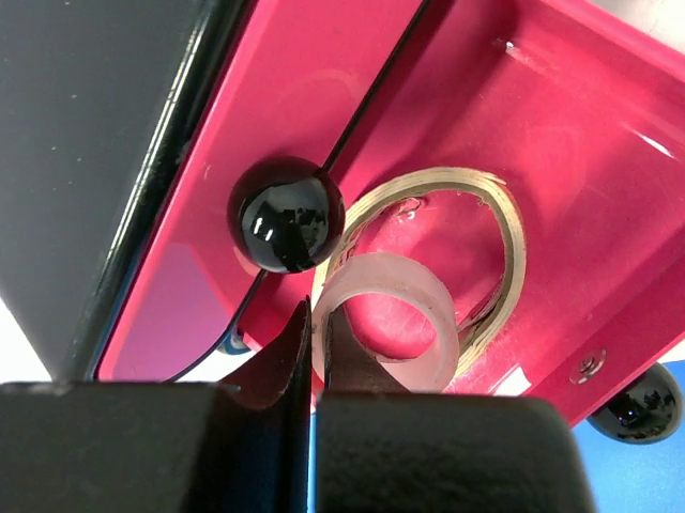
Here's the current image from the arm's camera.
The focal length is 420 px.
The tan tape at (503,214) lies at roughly 14.4 cm from the camera.
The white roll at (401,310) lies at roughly 18.6 cm from the camera.
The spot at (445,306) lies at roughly 13.1 cm from the camera.
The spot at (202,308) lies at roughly 13.5 cm from the camera.
